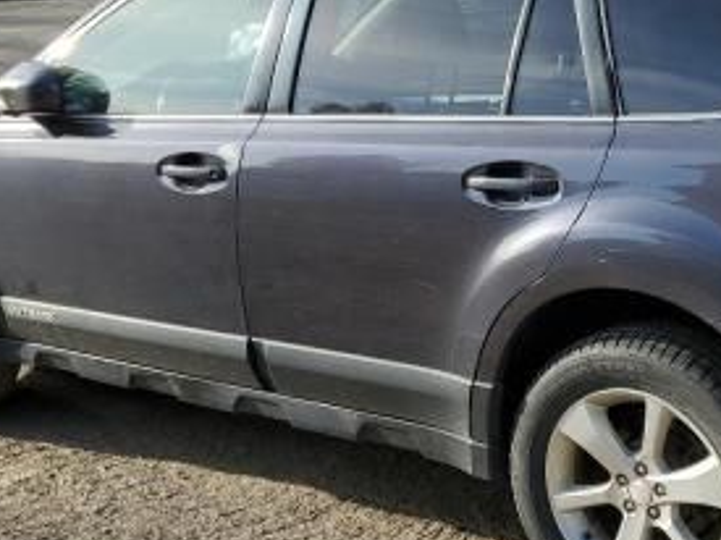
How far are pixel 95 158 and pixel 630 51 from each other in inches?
70.1

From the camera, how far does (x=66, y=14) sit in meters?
27.6

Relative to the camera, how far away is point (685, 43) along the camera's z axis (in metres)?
3.26

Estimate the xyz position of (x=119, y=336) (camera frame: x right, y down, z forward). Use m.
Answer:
(-0.71, 0.20, 4.47)

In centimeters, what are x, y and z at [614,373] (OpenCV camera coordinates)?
(58, 24, 328)

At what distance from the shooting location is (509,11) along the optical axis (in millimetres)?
3613

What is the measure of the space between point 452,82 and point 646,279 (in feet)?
2.66

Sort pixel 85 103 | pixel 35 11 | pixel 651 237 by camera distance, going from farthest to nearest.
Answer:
pixel 35 11
pixel 85 103
pixel 651 237

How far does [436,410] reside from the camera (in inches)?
146

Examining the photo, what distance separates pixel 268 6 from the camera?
13.6 ft

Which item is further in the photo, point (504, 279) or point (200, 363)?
point (200, 363)

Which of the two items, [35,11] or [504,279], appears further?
[35,11]

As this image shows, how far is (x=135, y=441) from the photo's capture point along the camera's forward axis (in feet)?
16.4

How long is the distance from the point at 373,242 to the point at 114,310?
3.56 ft

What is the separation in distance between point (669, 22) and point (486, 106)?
0.52 meters

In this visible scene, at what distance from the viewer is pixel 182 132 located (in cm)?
421

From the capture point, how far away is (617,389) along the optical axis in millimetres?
3297

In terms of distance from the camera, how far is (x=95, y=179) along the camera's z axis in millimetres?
4414

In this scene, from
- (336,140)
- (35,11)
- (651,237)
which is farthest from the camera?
(35,11)

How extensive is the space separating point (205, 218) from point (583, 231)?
125 cm

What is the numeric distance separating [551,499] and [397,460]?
4.01 feet

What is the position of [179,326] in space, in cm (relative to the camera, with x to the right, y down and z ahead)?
(-51, 16, 427)

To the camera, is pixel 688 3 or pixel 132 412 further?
pixel 132 412
